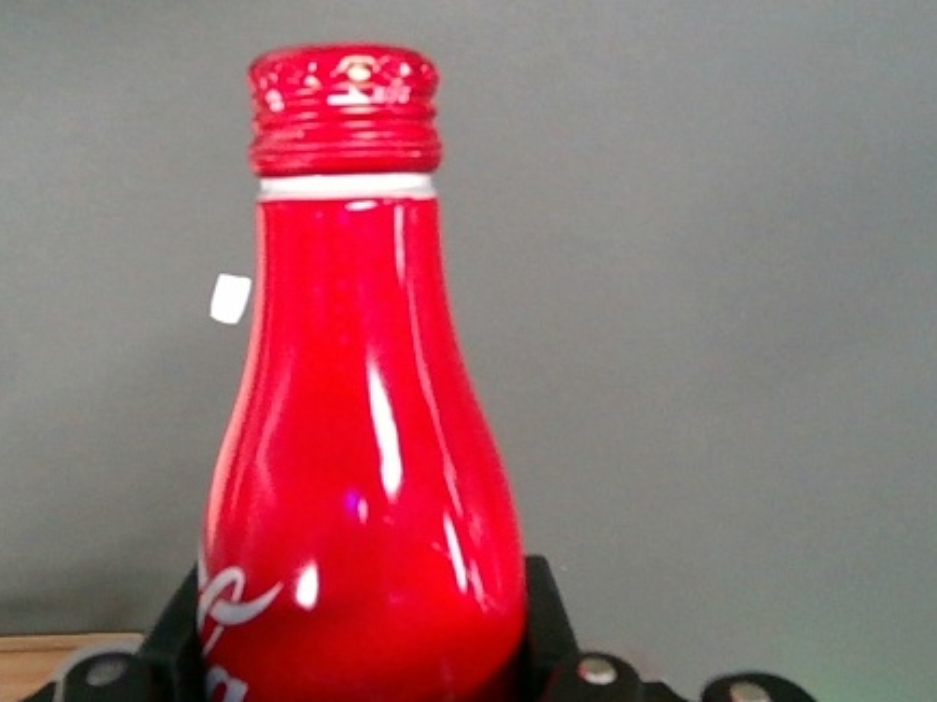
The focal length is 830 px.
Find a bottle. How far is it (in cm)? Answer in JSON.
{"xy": [358, 552], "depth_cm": 11.0}
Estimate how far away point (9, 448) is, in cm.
50.7
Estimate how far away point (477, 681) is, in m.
0.115
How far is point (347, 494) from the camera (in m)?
0.111
